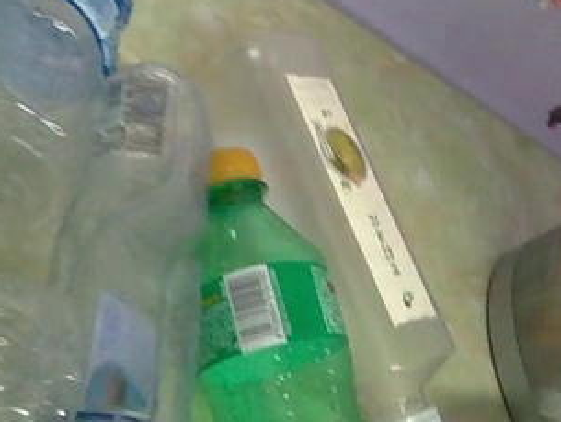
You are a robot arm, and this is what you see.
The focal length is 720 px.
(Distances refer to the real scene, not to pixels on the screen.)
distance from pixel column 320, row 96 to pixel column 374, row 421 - 15 centimeters
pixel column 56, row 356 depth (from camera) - 19 centimeters
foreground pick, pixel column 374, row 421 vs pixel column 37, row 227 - pixel column 37, row 227
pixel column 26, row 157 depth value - 23 centimeters
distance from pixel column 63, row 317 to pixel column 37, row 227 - 7 centimeters
